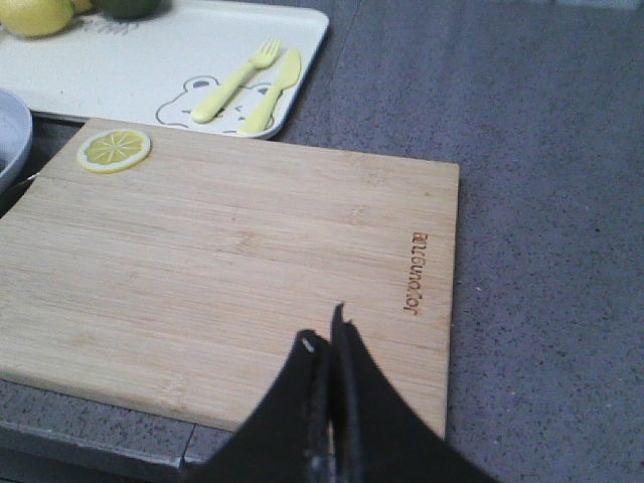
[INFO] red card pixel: Not in view.
[INFO] the spot at pixel (118, 213) range from camera: 0.37 m.
[INFO] the wooden cutting board near (220, 262) depth: 0.33 m.
